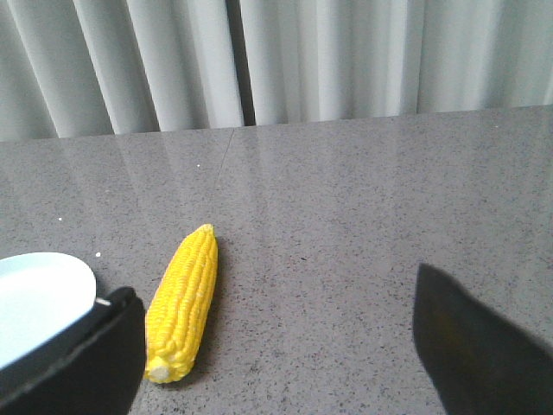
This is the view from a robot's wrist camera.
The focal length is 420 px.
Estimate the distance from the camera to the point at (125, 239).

50.3 cm.

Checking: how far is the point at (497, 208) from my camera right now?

48.2 cm.

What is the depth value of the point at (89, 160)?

69.5 cm.

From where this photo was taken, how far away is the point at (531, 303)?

36.6 cm.

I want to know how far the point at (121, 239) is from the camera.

50.2 cm.

